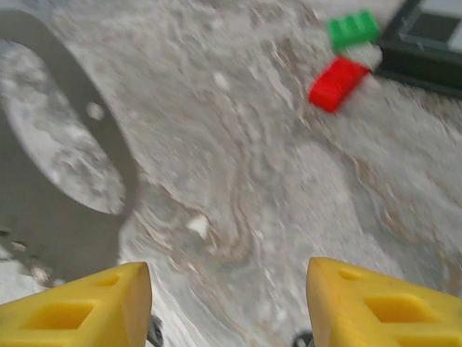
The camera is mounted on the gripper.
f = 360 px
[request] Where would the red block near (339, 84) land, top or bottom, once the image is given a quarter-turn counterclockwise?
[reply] top
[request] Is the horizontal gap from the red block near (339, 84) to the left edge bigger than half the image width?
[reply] yes
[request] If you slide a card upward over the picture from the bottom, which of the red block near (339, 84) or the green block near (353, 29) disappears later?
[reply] the green block
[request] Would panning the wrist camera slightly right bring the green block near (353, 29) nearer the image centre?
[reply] yes
